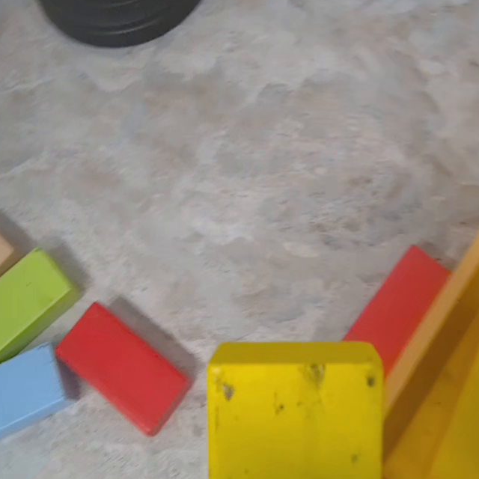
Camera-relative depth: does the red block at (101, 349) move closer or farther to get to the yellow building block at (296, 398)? Closer.
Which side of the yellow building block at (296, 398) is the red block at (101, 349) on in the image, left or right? Left.
